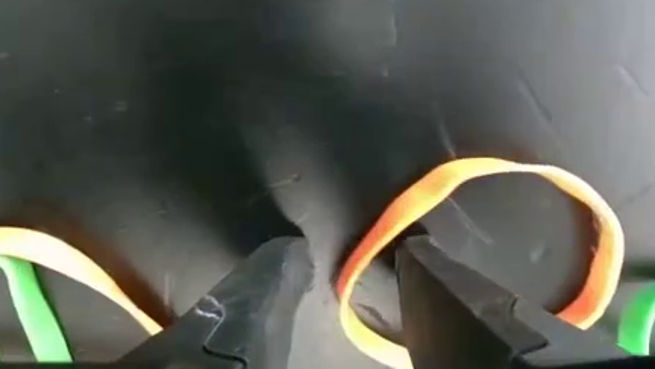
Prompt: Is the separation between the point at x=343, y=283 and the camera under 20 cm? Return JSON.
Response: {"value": true}

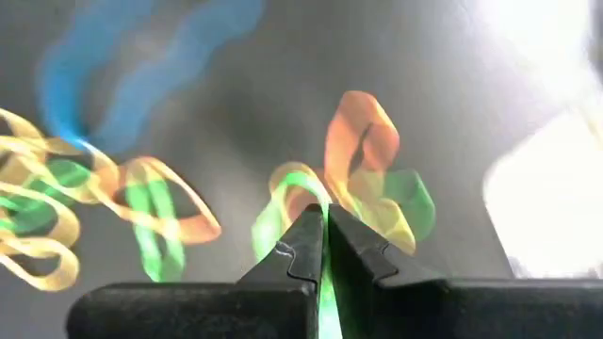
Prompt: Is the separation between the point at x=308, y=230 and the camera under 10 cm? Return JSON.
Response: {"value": true}

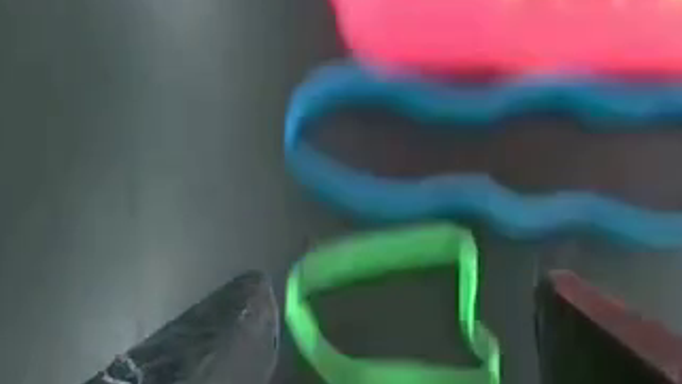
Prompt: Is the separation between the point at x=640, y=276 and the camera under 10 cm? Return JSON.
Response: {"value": false}

